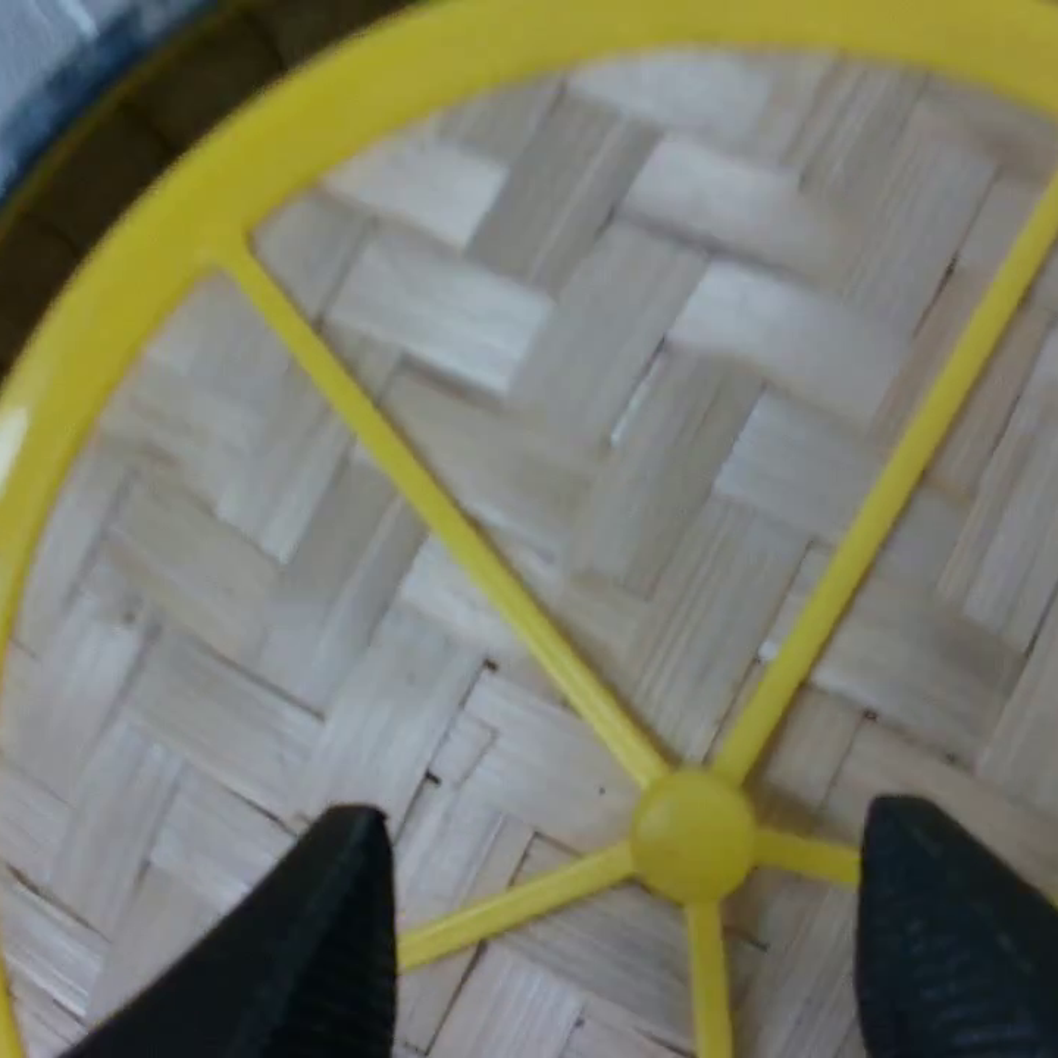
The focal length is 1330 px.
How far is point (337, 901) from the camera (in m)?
0.10
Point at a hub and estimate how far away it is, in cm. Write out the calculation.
Position in the image: (692, 833)
Edge pixels: (659, 887), (727, 792)
Apparent size = √((727 − 659)² + (887 − 792)²) = 117 px
Actual size ≈ 1.6 cm
Depth = focal length × actual size / apparent size = 1330 × 1.6 / 117 = 18.2 cm
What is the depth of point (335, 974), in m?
0.10
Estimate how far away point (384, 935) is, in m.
0.11
